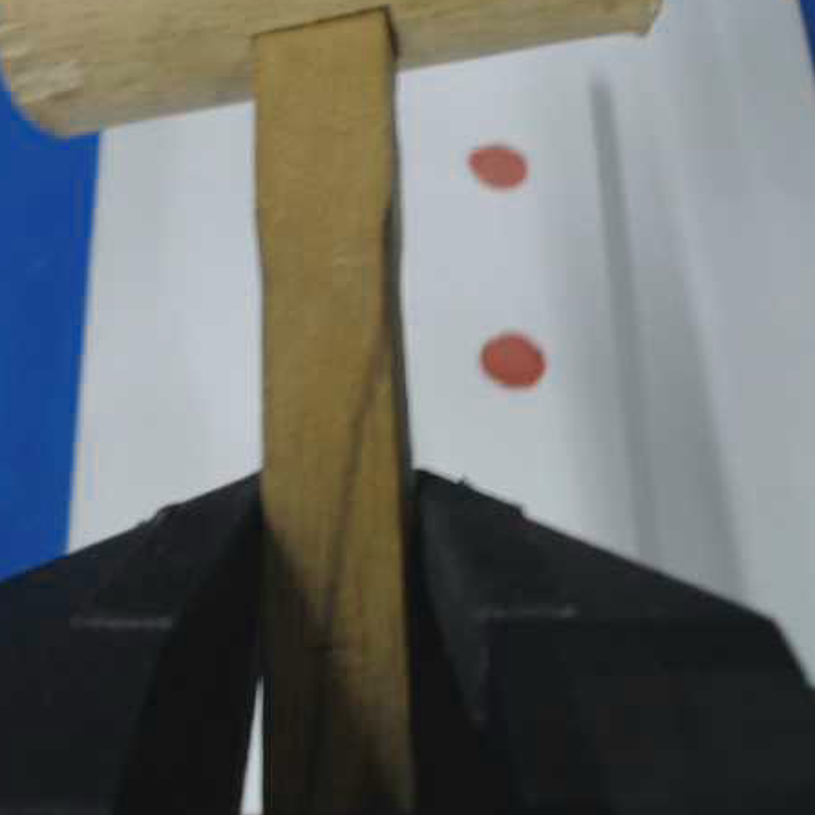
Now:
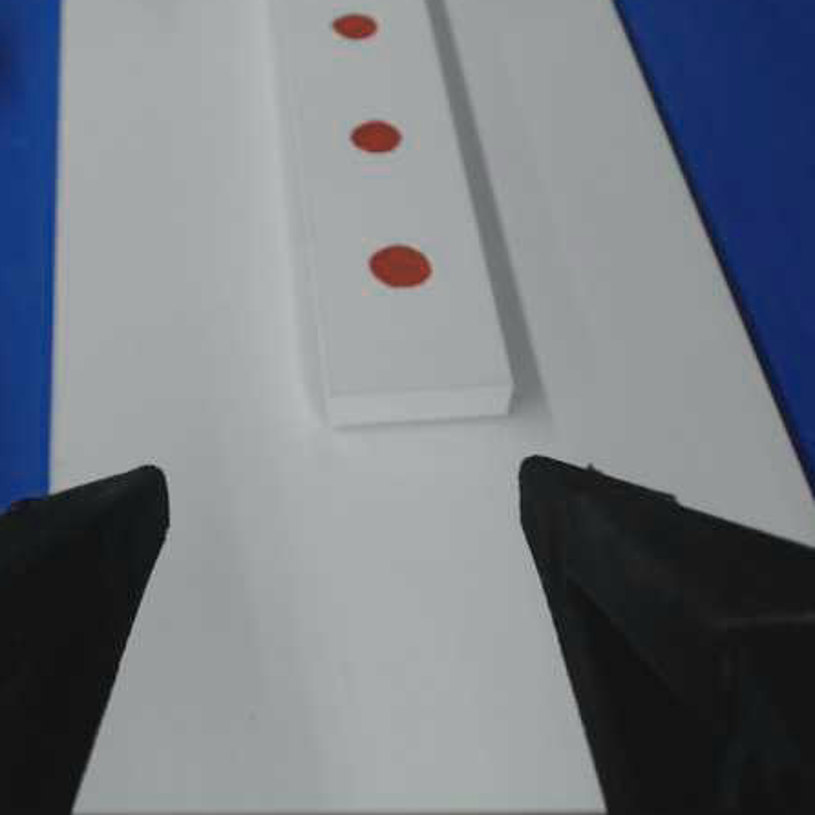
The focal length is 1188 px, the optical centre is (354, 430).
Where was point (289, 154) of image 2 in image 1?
hidden
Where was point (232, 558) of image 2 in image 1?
out of view
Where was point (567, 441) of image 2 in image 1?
out of view
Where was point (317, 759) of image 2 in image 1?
out of view
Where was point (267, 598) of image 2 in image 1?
out of view
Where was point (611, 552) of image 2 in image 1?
on the gripper
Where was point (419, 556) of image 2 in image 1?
out of view
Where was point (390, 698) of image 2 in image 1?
out of view
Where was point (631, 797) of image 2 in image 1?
on the gripper
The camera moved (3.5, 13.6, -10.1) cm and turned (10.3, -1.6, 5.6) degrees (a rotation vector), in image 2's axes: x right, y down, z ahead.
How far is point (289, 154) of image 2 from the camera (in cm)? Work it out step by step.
Same point in image 1: hidden, so can't triangulate
Estimated depth ≈ 42.4 cm
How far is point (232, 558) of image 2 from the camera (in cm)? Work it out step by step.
Same point in image 1: out of view, so can't triangulate
Estimated depth ≈ 33.4 cm
